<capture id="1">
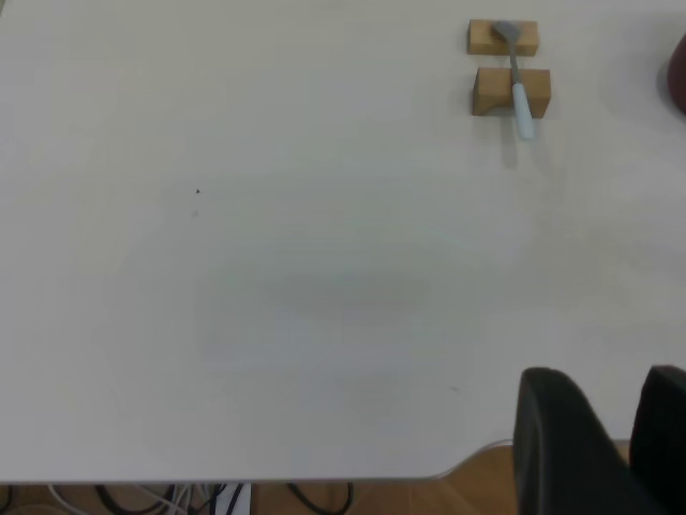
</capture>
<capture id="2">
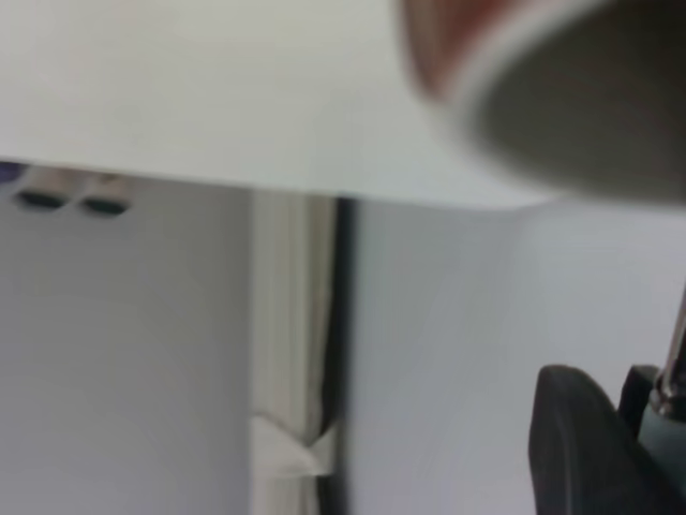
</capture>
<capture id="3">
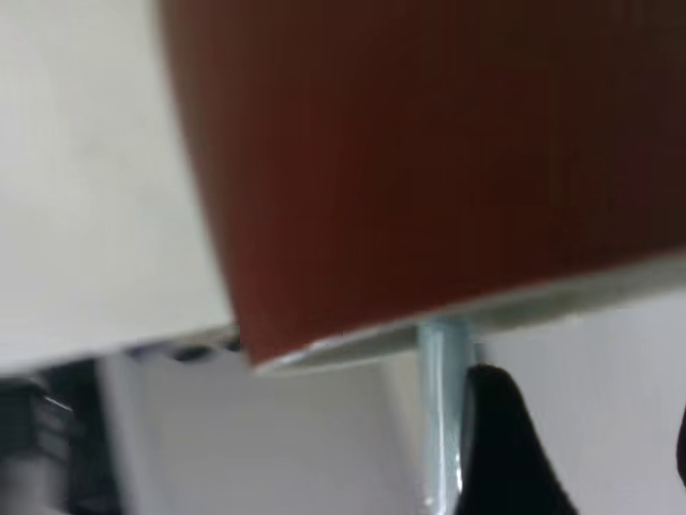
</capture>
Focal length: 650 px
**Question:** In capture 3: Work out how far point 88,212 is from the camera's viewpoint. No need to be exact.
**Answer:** Approximately 33 centimeters.

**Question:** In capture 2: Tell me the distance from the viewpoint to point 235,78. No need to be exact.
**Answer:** Point 235,78 sits about 35 centimeters away.

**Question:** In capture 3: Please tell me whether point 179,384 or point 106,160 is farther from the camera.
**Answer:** Point 179,384, I'd say.

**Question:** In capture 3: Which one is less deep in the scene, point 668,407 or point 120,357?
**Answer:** point 668,407

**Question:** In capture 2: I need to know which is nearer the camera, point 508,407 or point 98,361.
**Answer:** That would be point 508,407.

